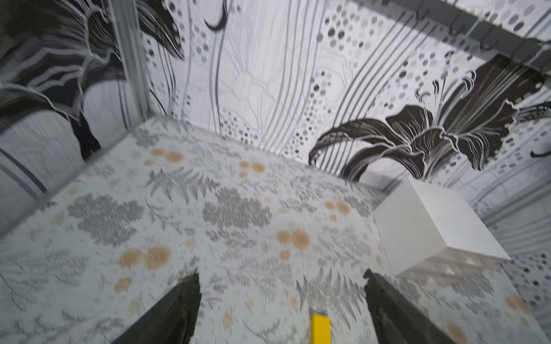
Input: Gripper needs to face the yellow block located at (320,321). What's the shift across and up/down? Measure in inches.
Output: 2.9 to the right, 10.8 down
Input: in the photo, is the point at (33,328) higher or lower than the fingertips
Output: lower
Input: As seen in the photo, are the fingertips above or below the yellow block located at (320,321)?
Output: above
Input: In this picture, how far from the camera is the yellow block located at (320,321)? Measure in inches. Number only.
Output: 13.0
